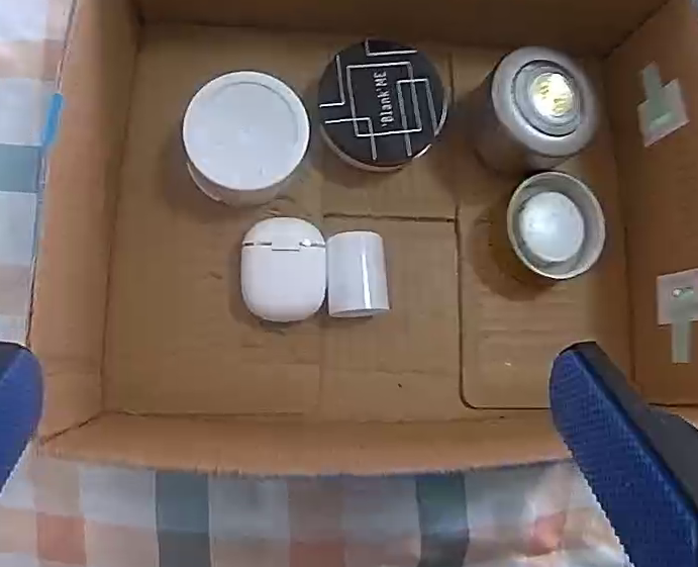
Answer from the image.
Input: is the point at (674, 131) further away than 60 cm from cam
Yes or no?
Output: no
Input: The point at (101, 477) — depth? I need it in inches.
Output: about 12.5 in
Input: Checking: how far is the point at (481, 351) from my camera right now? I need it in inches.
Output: about 14.0 in
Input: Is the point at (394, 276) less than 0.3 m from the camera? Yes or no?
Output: no
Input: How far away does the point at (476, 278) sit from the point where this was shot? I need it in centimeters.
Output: about 36.1 cm
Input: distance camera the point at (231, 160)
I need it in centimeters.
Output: about 30.6 cm
